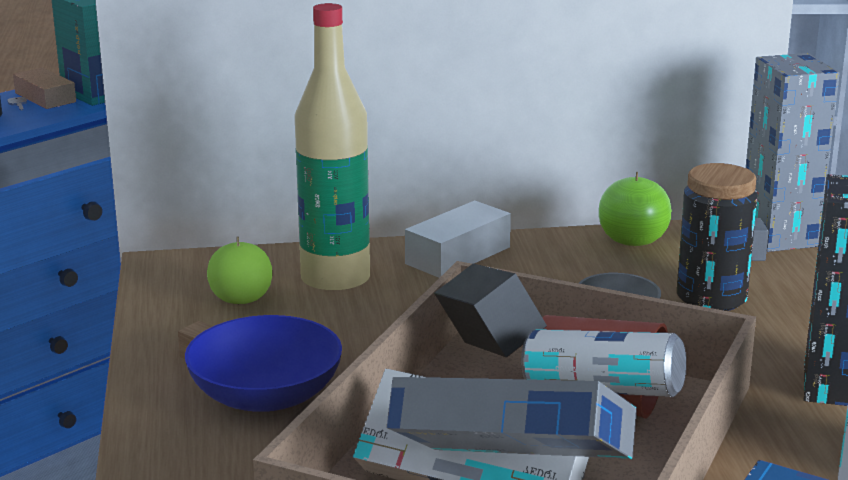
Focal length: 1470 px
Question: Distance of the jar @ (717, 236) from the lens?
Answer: 1.5m

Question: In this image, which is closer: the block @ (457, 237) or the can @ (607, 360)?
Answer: the can

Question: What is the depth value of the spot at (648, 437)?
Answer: 1.3m

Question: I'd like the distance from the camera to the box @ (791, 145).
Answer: 1.6m

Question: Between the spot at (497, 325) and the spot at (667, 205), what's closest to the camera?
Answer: the spot at (497, 325)

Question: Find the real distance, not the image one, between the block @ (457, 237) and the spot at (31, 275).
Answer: 0.8m

